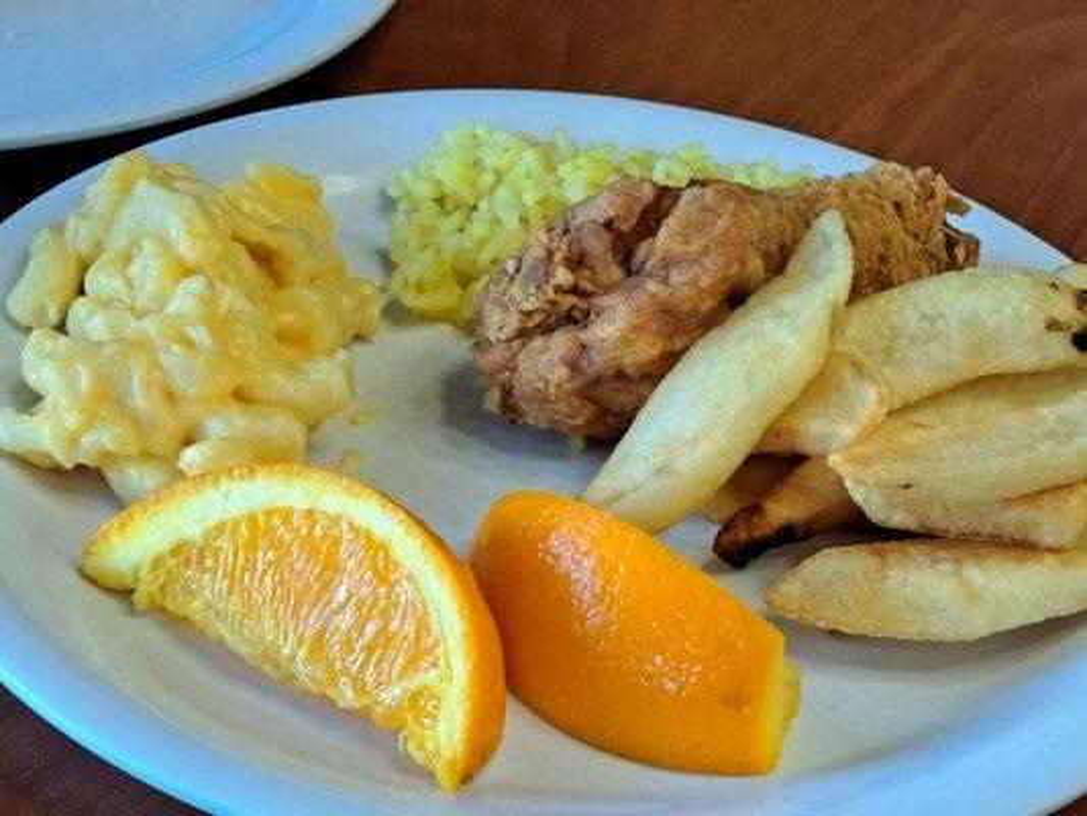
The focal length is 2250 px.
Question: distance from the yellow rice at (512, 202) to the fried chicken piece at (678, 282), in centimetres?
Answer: Just about 8.5 cm.

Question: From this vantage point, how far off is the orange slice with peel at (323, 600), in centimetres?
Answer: Looks like 39.3 cm.

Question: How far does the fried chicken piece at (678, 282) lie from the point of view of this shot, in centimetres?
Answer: About 44.7 cm from the camera.

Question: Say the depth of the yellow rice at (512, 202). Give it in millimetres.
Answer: It's 521 mm away.

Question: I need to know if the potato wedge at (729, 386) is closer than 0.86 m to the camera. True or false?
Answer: true

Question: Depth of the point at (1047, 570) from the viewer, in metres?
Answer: Estimated at 0.413 m.

